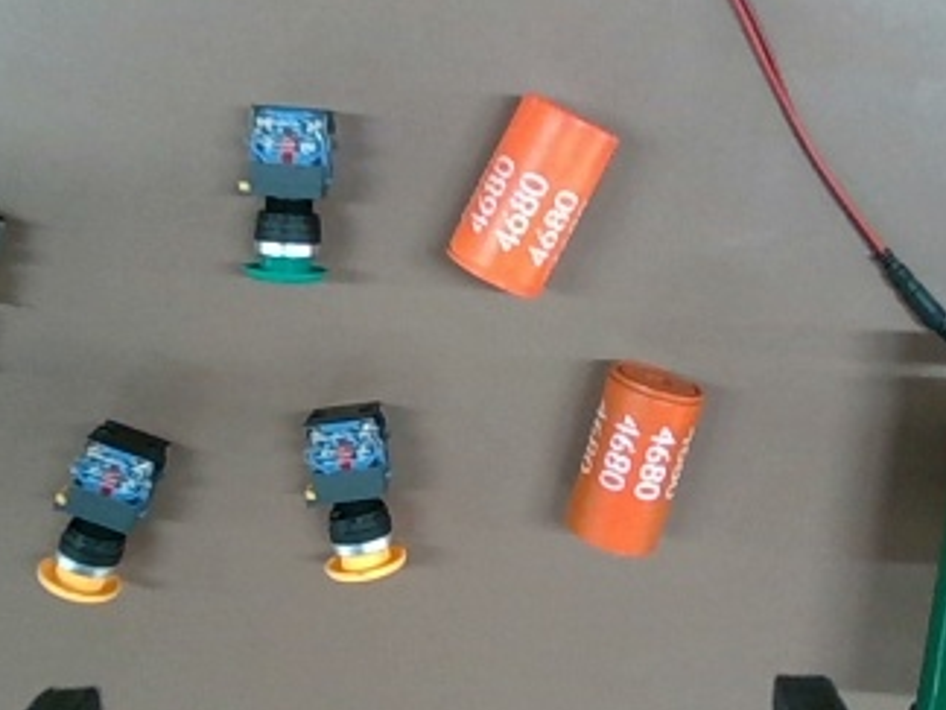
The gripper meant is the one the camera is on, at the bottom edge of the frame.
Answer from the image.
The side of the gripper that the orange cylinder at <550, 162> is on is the right.
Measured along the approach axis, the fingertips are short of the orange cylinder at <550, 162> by 32.6 centimeters.
